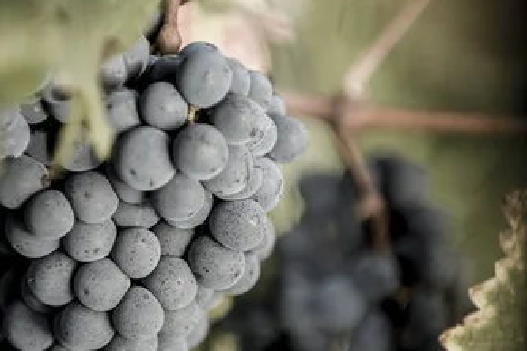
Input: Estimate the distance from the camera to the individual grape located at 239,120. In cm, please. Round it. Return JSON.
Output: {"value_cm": 27}
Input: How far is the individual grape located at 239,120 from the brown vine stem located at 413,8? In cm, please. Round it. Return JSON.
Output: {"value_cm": 15}
